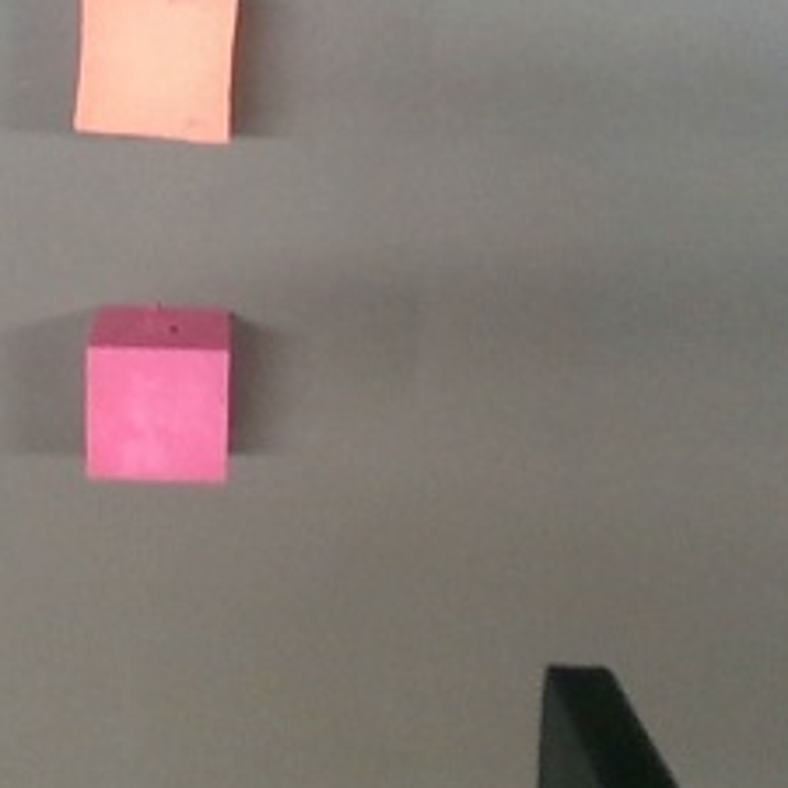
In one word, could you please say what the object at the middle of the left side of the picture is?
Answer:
Cube
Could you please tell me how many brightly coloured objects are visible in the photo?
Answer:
There are two brightly coloured objects.
To pick up the pinkish-red cube at (159, 401), how wide is it across? Use m. Just the number.
Answer:
0.062
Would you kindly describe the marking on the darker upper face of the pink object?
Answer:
A small dark dot
